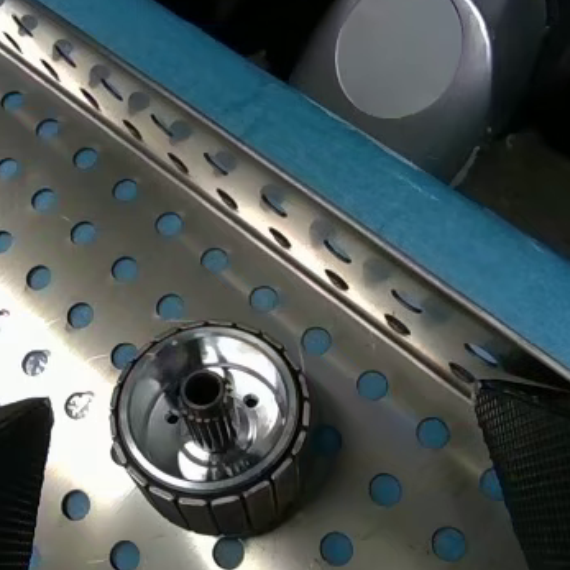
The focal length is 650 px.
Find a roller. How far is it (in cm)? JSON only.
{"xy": [211, 424], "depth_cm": 11.6}
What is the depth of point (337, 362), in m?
0.151
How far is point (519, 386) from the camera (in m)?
0.107
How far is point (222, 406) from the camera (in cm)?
11.5
